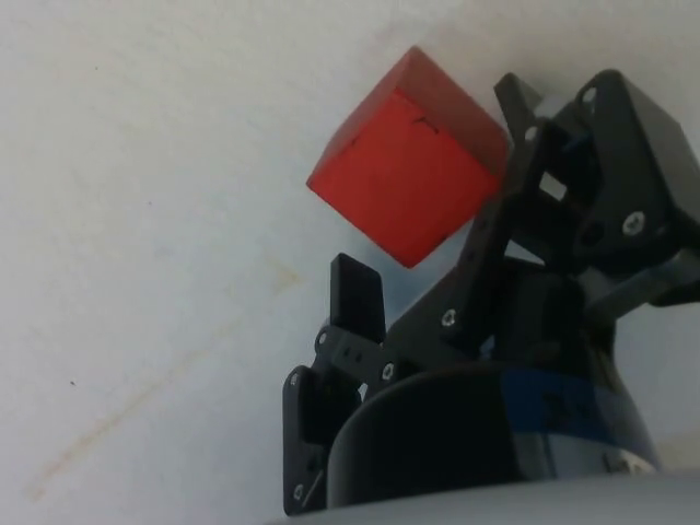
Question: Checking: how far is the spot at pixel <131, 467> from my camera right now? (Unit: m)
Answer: 0.429 m

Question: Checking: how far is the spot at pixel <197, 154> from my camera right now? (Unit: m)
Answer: 0.293 m

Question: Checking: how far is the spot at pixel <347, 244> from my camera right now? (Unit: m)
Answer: 0.305 m

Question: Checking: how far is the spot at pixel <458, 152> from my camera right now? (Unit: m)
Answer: 0.214 m

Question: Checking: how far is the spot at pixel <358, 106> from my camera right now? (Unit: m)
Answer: 0.264 m

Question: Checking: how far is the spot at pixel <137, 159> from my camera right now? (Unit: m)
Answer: 0.300 m

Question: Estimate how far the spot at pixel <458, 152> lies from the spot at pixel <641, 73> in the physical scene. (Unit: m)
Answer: 0.082 m

